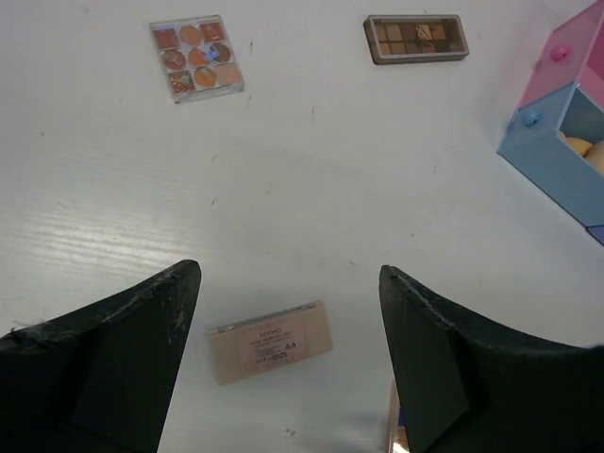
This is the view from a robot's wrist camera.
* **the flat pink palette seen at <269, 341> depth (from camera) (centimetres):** 31.7
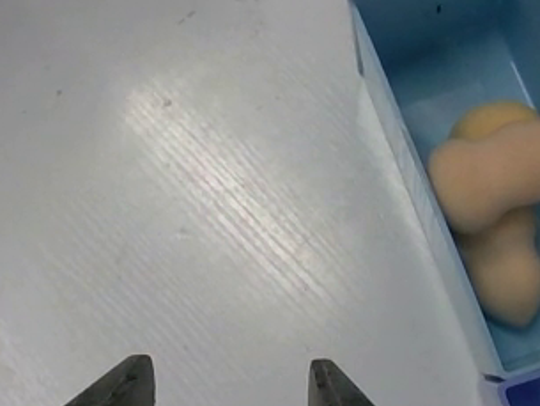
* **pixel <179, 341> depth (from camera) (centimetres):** 34.8
